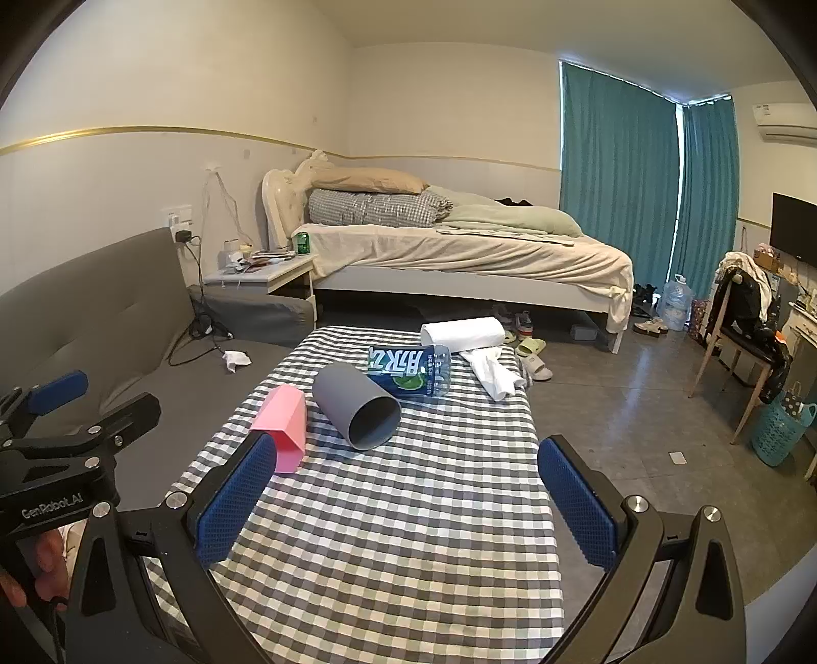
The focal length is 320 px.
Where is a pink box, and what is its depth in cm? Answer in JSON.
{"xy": [282, 416], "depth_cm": 30.3}
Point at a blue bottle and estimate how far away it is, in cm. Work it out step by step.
Position in the image: (401, 370)
Edges: (408, 346), (409, 396)
Size in the image = √((409 − 408)² + (396 − 346)²) = 50 px
Actual size ≈ 6.7 cm
Distance from the camera = focal length × actual size / size in the image = 320 × 6.7 / 50 = 42.9 cm
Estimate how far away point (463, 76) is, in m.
2.254
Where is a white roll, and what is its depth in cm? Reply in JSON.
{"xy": [475, 333], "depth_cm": 53.5}
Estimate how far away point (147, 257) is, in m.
0.797
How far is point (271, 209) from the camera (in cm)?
156.2
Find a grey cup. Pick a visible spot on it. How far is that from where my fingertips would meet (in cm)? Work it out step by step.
Where the fingertips would meet: pixel (410, 430), depth ≈ 12.9 cm
Grey cup: pixel (356, 404), depth ≈ 31.7 cm
Ahead = object depth − fingertip depth = 31.7 − 12.9 = 18.8 cm
Right of the fingertips ≈ -5.5 cm
Down from the fingertips ≈ 2.7 cm
Total distance = √(ahead² + right² + down²) = √(18.8² + (-5.5)² + 2.7²) = 19.8 cm
